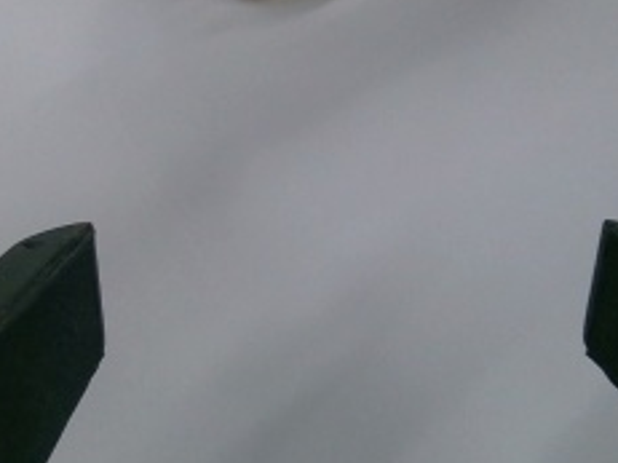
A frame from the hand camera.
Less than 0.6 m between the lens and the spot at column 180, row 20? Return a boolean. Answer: true
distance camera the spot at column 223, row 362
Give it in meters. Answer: 0.171 m
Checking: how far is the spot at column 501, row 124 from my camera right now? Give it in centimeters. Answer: 22.1 cm
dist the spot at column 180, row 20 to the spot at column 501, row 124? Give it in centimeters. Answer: 14.8 cm
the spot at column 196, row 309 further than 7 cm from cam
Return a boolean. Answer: true
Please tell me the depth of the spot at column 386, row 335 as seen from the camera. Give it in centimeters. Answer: 17.6 cm
